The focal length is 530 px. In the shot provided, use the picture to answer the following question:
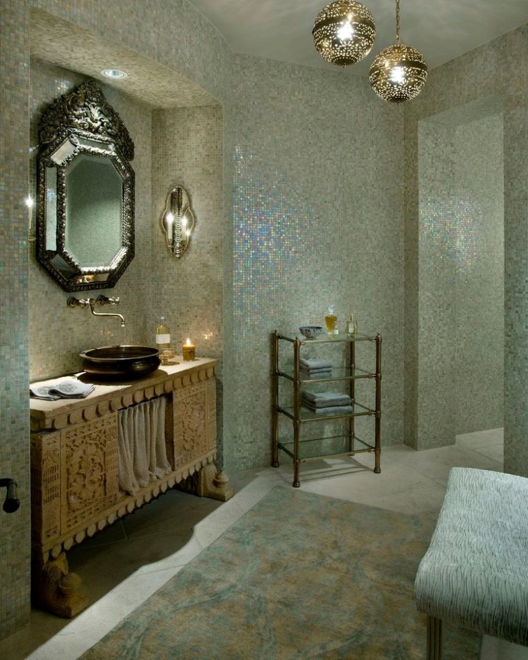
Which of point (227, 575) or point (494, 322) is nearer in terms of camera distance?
point (227, 575)

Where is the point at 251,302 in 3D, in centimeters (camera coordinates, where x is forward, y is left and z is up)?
(386, 9, 20)

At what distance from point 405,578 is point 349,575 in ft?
0.88

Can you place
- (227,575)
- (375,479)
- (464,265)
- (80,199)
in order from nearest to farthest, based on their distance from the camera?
(227,575)
(80,199)
(375,479)
(464,265)

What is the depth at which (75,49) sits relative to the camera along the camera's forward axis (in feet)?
8.67

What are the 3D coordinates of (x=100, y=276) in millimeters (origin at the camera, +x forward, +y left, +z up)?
(3242, 999, 329)

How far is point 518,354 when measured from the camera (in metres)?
3.50

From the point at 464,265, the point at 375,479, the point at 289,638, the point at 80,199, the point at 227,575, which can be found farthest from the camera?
the point at 464,265

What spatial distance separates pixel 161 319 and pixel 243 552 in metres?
1.67

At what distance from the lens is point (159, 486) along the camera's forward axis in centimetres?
300

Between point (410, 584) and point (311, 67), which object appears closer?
point (410, 584)

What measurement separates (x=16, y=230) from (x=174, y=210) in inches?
61.3

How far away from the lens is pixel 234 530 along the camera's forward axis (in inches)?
119

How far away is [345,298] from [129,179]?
184 centimetres

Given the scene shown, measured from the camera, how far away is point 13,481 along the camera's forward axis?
70.2 inches

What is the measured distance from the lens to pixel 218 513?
3227 millimetres

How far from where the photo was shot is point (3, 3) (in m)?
2.07

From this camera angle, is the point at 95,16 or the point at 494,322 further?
the point at 494,322

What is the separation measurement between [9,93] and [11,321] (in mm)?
914

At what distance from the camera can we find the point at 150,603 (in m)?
2.35

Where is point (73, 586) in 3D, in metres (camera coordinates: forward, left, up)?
(2.30, 0.83, -1.11)

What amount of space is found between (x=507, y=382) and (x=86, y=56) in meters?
3.22

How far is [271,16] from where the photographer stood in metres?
3.22
